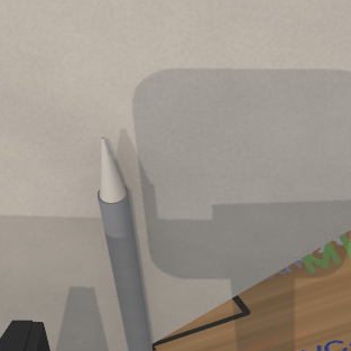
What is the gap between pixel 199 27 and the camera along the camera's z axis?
0.122m

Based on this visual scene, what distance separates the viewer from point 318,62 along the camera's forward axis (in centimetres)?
12.8

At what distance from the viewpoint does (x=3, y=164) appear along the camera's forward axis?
0.144 meters

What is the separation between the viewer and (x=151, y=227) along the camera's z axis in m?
0.159

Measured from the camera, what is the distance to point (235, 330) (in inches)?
7.56

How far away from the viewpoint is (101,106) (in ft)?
0.440

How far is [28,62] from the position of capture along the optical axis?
4.99 inches

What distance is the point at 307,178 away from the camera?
0.149m

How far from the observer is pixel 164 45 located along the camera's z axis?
0.125 m
